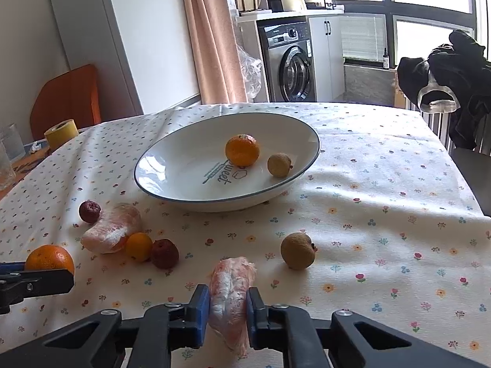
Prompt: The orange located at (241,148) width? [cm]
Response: 3.9 cm

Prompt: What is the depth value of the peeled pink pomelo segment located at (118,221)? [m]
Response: 0.264 m

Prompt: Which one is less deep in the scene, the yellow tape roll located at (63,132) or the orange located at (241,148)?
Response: The orange

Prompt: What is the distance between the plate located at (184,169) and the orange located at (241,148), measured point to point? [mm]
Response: 80 mm

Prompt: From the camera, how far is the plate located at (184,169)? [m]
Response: 0.363 m

